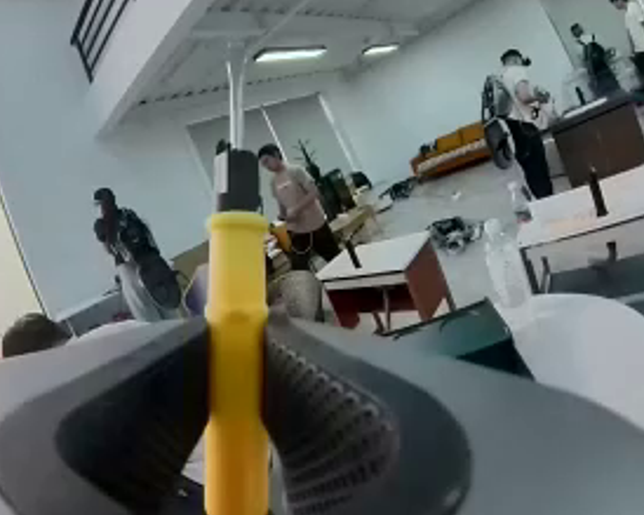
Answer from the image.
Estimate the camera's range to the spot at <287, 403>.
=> 0.1 metres.
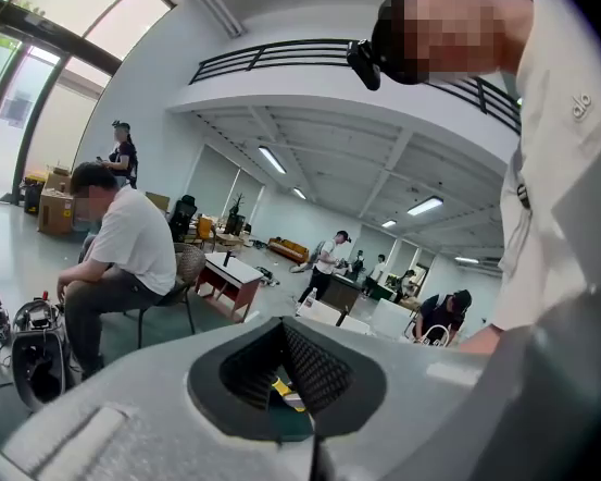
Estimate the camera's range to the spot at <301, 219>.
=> 5.3 metres.
